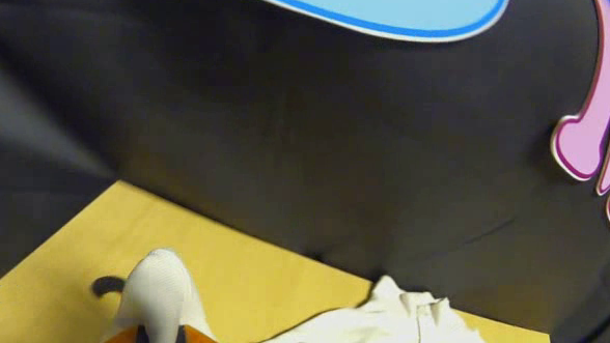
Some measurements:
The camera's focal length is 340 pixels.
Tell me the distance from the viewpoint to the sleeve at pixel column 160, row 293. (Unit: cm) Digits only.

12.8

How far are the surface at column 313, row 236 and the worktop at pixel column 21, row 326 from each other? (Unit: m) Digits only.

0.370

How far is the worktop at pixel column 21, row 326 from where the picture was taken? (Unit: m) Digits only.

0.189

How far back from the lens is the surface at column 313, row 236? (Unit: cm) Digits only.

44.5

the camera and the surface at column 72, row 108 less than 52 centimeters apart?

yes

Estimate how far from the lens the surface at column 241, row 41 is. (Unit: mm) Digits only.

267

